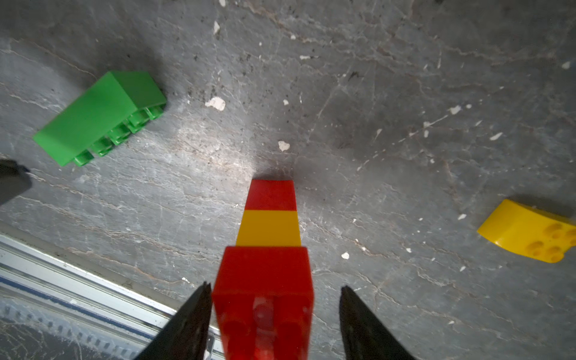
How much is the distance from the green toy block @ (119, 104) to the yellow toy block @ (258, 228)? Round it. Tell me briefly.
Approximately 4 inches.
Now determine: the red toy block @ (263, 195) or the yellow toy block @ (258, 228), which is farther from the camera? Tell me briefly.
Farther: the red toy block
